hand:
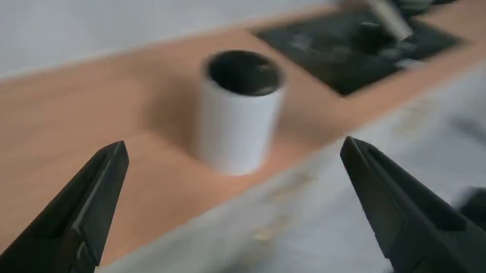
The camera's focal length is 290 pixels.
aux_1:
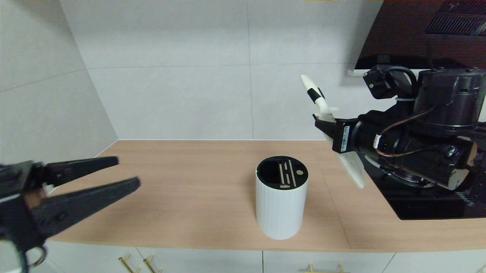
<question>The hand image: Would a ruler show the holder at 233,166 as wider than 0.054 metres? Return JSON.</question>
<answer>{"value": true}</answer>
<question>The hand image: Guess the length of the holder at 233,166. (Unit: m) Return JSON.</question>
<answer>{"value_m": 0.233}</answer>
